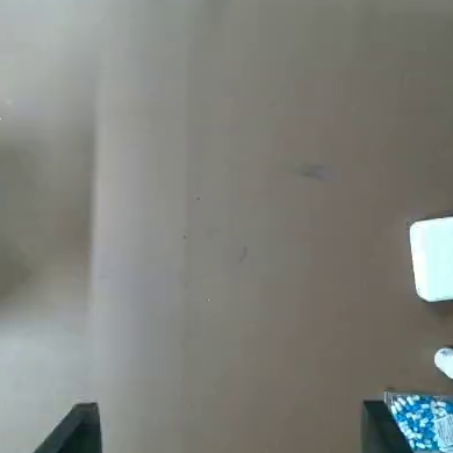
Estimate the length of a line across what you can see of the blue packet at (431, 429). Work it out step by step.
True span ≈ 7.8 cm
Edges: (430, 451), (434, 395)
Apparent span = √((434 − 430)² + (451 − 395)²) = 56 px
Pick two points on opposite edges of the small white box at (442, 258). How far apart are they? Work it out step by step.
True span ≈ 11.0 cm
Edges: (438, 218), (448, 300)
Apparent span = √((448 − 438)² + (300 − 218)²) = 83 px
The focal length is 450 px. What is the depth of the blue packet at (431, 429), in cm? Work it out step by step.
Depth = focal length × true span / apparent span = 450 × 7.8 / 56 = 62.7 cm
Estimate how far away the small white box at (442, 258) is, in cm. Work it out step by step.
Depth = focal length × true span / apparent span = 450 × 11.0 / 83 = 59.6 cm
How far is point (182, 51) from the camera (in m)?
0.618
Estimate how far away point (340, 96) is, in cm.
61.8
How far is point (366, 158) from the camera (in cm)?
62.1
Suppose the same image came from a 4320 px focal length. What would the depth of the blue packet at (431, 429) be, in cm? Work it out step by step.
Depth = focal length × true span / apparent span = 4320 × 7.8 / 56 = 601.7 cm
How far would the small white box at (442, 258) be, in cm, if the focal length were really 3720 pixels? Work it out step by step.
Depth = focal length × true span / apparent span = 3720 × 11.0 / 83 = 493.0 cm
